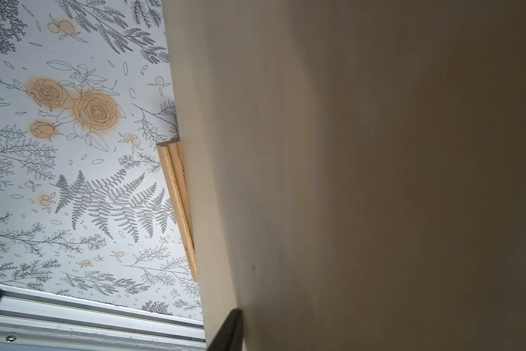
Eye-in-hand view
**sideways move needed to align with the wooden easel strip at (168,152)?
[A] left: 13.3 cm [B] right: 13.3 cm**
[A] left: 13.3 cm

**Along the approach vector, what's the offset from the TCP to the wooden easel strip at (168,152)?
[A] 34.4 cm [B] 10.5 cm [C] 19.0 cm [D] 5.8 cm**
[C] 19.0 cm

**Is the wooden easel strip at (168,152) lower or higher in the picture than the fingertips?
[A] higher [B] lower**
[A] higher

